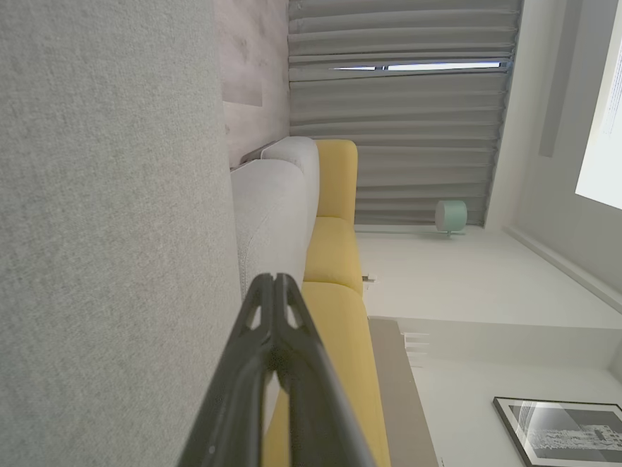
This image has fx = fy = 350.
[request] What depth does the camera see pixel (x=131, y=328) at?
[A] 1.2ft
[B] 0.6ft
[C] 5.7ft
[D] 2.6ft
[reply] B
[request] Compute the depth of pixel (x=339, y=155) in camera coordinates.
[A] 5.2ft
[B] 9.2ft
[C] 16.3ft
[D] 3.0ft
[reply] B
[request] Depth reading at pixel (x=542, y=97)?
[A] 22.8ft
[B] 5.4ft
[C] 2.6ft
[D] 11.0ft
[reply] D
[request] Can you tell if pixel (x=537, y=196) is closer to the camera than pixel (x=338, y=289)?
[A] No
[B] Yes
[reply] A
